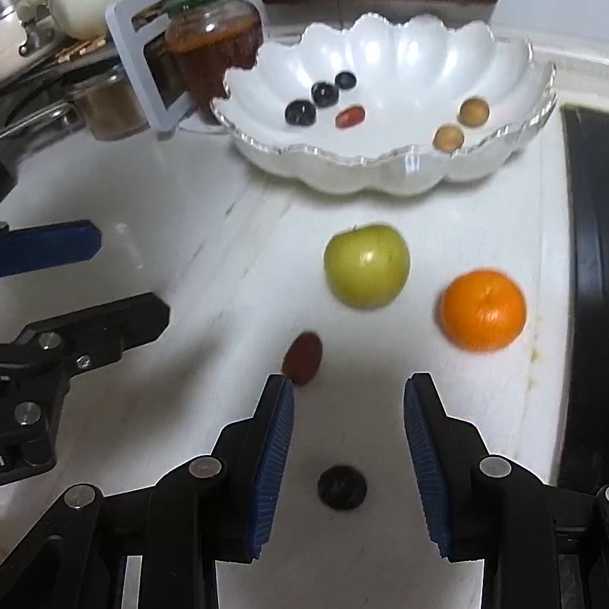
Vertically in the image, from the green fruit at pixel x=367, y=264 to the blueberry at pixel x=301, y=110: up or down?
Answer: Up.
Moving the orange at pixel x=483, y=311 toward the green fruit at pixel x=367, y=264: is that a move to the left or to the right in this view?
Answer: Left.
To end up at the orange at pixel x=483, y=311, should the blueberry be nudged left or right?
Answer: Right.
